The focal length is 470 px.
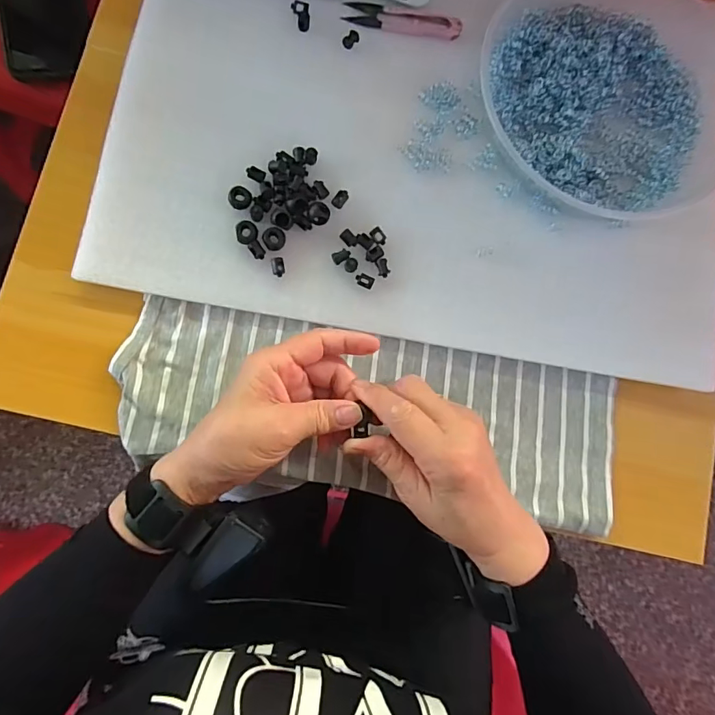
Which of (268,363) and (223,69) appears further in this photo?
(223,69)

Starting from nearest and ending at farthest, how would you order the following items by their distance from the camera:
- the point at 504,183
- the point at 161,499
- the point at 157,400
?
the point at 161,499
the point at 157,400
the point at 504,183

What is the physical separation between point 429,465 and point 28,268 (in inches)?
13.38

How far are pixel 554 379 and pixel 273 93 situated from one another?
328 millimetres

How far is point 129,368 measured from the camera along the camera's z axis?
0.346 meters

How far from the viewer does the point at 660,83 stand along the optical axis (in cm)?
41.7

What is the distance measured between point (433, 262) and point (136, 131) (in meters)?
0.255

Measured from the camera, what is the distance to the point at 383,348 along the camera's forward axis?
1.265 ft

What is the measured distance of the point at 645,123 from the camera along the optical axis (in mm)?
418

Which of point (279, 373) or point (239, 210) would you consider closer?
point (279, 373)

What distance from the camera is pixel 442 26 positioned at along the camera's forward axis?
402mm

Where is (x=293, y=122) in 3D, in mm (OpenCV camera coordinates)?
(-52, -189, 368)

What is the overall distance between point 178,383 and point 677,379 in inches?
16.01

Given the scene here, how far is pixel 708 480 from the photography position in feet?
1.370

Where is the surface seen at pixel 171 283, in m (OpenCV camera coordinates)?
(-0.142, -0.058, 0.355)

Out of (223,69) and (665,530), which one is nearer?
(223,69)

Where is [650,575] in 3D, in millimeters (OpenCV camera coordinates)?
(587, 434, 997)

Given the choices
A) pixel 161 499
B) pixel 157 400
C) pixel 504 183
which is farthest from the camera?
pixel 504 183

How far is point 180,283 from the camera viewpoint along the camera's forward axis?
0.356m

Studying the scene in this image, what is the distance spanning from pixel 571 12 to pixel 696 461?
16.15 inches

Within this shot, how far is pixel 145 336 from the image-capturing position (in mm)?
356

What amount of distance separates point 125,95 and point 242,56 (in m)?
0.098

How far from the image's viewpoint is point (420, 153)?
0.383m
